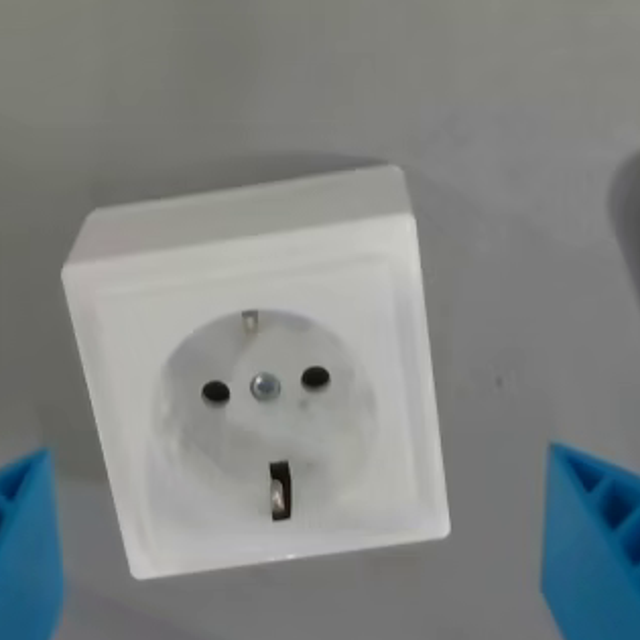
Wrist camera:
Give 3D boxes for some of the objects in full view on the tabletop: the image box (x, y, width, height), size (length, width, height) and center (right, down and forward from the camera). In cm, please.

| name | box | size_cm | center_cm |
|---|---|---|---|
| white power socket | [63, 167, 386, 412] | [6.1, 6.0, 5.0] | [-1.0, 0.8, 23.9] |

